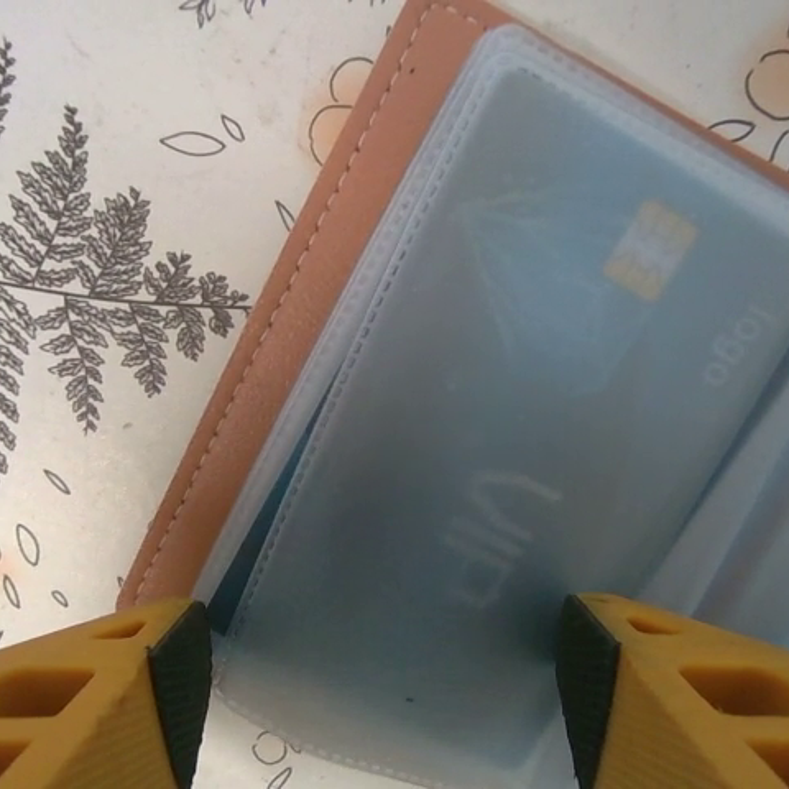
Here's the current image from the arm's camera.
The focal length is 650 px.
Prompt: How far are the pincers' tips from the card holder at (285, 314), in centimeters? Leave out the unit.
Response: 4.8

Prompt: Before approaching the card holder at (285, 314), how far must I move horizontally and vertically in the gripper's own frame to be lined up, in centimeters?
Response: left 1.5, up 4.0

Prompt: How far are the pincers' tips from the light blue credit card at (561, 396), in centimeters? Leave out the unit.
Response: 4.2

